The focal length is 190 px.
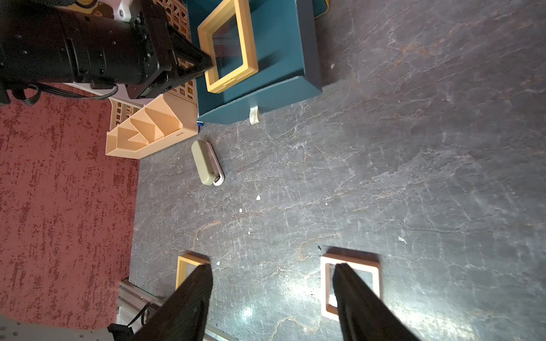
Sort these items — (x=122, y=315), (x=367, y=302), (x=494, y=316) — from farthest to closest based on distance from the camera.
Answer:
(x=122, y=315) → (x=494, y=316) → (x=367, y=302)

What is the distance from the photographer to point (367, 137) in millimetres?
263

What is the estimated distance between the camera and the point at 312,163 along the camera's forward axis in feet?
0.996

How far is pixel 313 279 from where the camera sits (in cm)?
28.2

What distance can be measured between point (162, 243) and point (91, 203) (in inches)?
11.27

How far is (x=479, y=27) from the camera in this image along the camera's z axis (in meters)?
0.212

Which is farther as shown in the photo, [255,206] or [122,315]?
[122,315]

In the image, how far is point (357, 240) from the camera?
25.6 centimetres

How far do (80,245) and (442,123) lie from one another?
86.9 centimetres

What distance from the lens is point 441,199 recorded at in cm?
21.3

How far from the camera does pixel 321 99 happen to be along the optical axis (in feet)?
1.010

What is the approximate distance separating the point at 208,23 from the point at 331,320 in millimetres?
422

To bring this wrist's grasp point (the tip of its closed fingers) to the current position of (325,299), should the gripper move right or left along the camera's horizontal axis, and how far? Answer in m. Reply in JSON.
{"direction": "right", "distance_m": 0.073}

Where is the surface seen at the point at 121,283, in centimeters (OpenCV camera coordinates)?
(-48.1, 35.4, 62.0)

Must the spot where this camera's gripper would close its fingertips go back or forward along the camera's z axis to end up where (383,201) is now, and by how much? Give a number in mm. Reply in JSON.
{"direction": "forward", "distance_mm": 149}

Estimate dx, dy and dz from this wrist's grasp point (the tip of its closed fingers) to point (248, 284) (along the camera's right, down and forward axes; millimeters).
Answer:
(-38, 147, 250)

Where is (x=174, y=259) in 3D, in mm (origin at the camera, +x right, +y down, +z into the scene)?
(-237, 215, 478)

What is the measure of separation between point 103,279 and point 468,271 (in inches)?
33.74

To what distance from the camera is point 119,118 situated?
616 mm

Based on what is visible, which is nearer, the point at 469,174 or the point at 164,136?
the point at 469,174

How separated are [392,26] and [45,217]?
2.838 feet

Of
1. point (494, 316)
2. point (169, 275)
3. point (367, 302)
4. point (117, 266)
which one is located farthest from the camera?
point (117, 266)

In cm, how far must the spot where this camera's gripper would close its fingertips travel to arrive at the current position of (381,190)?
21.1

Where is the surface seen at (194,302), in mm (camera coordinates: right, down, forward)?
(-30, 52, 78)

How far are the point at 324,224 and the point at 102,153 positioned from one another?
0.726 metres

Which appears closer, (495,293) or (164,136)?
(495,293)

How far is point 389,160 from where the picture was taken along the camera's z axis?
0.805 ft
